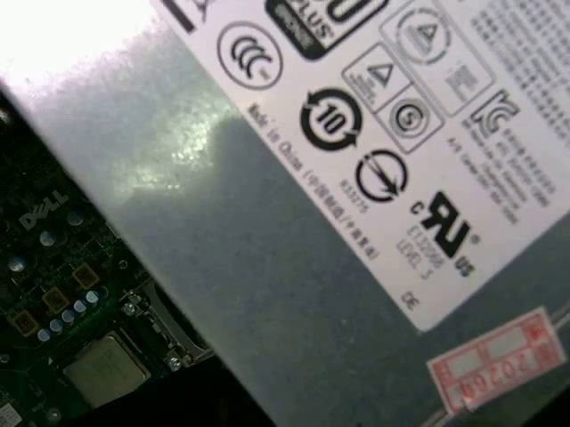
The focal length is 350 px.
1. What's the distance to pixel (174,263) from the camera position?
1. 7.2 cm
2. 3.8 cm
2. 3.8 cm
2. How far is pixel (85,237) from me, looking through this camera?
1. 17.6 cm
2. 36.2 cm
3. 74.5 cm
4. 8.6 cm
1. 17.6 cm
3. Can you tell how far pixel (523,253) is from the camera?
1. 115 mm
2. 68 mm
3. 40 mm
3. 40 mm
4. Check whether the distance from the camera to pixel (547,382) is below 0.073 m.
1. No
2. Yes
2. Yes
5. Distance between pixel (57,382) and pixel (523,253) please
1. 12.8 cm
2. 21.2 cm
2. 21.2 cm
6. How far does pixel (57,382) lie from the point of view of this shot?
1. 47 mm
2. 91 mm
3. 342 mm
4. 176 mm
4. 176 mm
